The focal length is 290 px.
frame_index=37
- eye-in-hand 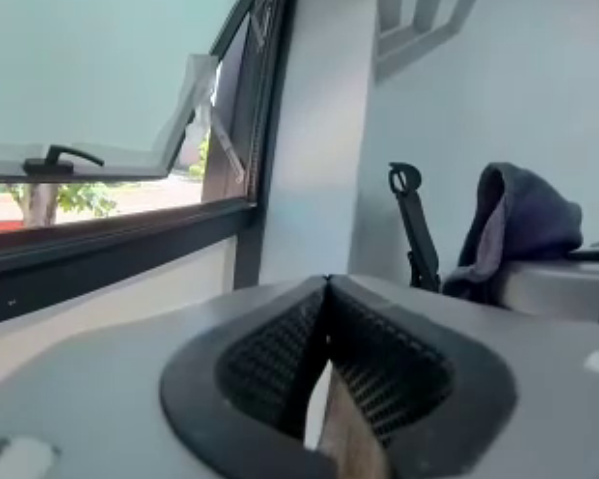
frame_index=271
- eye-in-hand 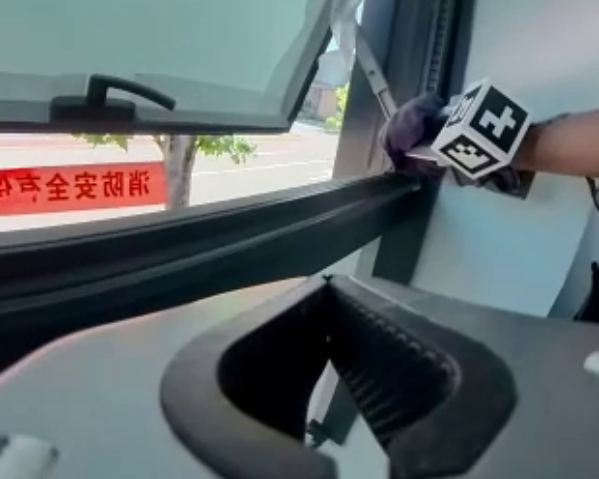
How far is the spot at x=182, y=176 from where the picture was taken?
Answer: 3140 mm
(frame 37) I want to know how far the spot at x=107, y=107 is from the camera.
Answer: 580 mm
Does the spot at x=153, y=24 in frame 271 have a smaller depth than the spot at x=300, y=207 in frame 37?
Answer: yes
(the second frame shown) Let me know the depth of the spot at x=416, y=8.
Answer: 365 mm
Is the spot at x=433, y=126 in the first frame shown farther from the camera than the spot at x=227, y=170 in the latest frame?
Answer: no
